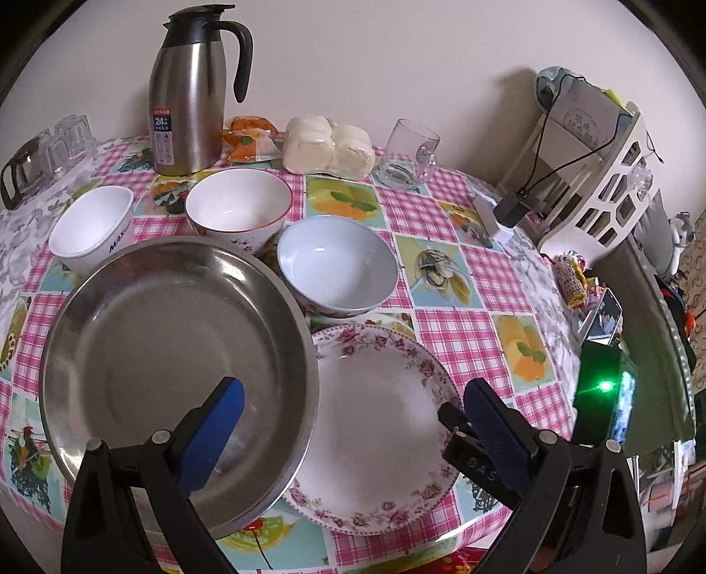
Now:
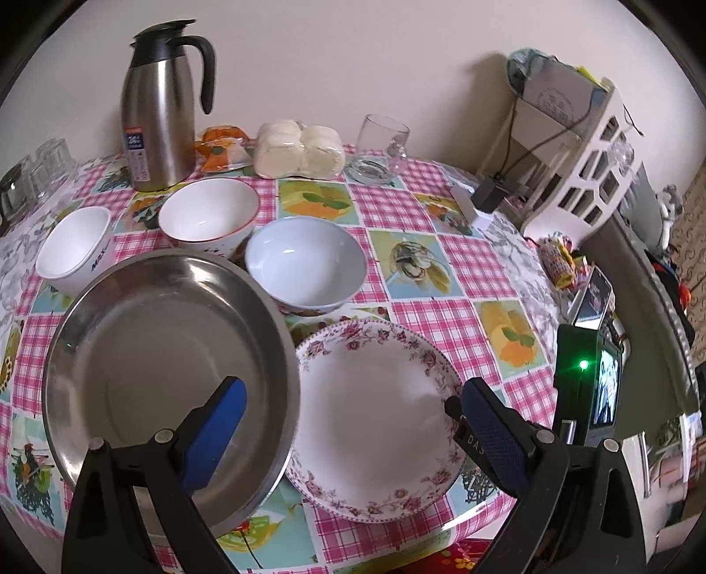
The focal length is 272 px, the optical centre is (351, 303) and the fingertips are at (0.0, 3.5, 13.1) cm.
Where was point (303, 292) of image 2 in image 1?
[333, 292]
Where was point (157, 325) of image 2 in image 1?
[171, 313]
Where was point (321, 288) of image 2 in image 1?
[350, 290]
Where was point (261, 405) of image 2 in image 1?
[274, 406]
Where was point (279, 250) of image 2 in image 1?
[310, 248]
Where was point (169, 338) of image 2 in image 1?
[182, 328]
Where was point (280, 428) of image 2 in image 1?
[297, 427]
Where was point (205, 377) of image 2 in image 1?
[219, 372]
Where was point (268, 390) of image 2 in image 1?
[284, 390]
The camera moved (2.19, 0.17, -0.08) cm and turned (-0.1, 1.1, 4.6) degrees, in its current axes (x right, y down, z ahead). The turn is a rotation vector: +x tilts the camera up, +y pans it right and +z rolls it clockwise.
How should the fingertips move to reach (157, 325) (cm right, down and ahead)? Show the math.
Match in image 1: (171, 313)
Lens distortion: too large to triangulate
Depth by eye ≈ 18.7 cm
Right of the camera ≈ -16.5 cm
Down from the camera ≈ 1.8 cm
Offset = (right, down, depth) - fingertips = (-16.5, 1.8, 18.7) - (0.0, 3.5, 13.1) = (-16.5, -1.7, 5.6) cm
If I closed now, would that point be between the fingertips? no
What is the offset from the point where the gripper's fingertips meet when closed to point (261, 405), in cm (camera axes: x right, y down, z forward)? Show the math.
Match in image 1: (274, 406)
Lens distortion: too large to triangulate
Depth by eye ≈ 17.6 cm
Right of the camera ≈ -6.4 cm
Down from the camera ≈ 7.3 cm
Offset = (right, down, depth) - fingertips = (-6.4, 7.3, 17.6) - (0.0, 3.5, 13.1) = (-6.4, 3.8, 4.5) cm
If I closed now, would that point be between the fingertips? no
